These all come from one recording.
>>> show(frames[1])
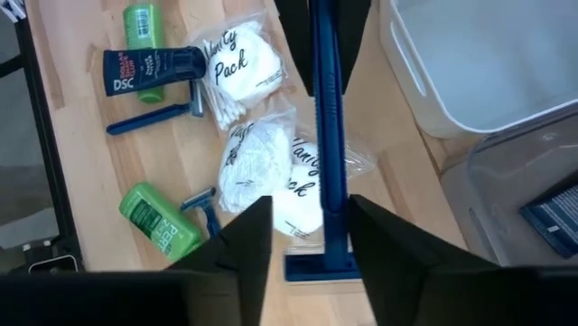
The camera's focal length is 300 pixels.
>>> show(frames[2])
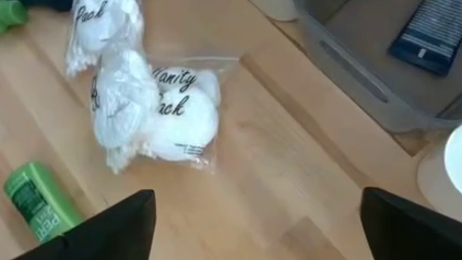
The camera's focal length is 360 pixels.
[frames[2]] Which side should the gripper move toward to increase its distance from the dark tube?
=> Left
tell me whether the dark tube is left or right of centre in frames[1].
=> Left
